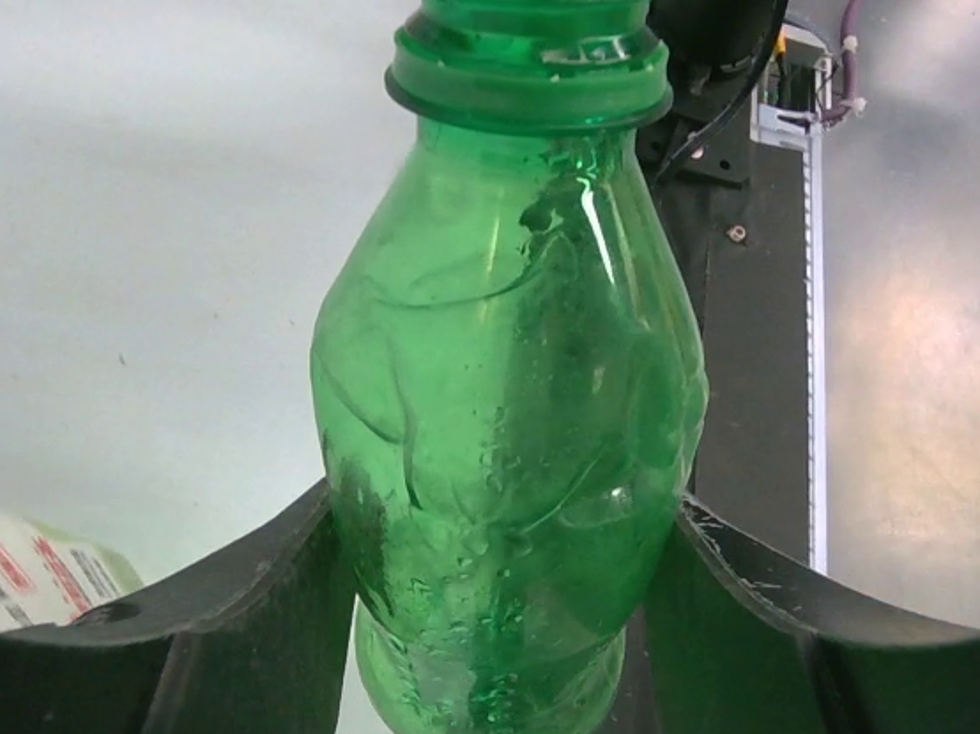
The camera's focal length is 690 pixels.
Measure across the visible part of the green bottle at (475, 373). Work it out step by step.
Physical span ≈ 5.5 cm
Edge pixels: (314, 392), (702, 348)
Span in pixels = √((702 − 314)² + (392 − 348)²) = 390 px
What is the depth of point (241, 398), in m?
0.297
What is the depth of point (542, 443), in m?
0.086
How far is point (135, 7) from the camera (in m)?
0.352
